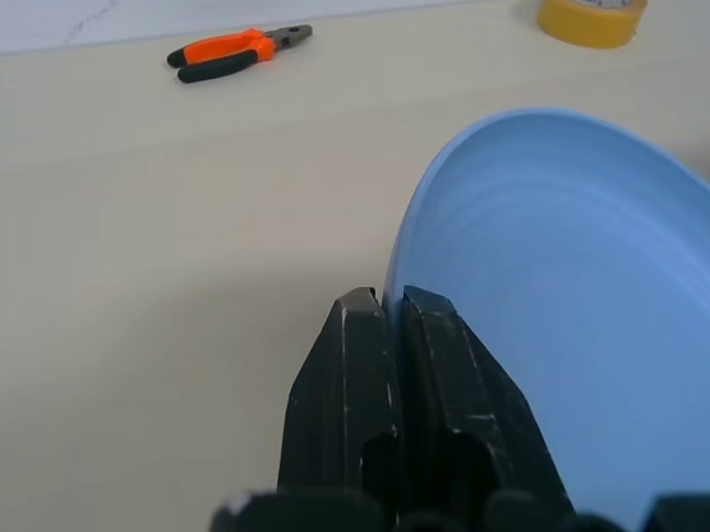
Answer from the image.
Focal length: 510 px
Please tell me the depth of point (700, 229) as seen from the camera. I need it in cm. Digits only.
19.2
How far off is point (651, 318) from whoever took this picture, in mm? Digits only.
180
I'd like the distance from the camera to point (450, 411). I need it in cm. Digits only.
6.4
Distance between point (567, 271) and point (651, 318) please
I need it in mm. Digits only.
40
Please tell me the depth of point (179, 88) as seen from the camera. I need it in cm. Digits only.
44.6
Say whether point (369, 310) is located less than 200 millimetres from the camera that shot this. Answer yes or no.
Yes
